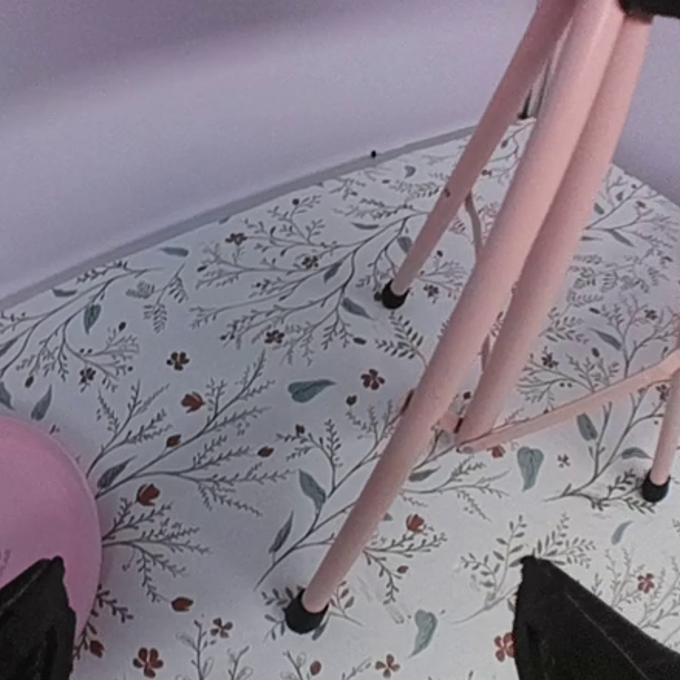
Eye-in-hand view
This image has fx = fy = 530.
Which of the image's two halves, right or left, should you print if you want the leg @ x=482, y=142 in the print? right
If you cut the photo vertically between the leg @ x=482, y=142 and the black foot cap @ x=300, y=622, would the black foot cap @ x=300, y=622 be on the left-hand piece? yes
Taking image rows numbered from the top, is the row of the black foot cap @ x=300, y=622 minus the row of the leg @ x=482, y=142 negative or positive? positive
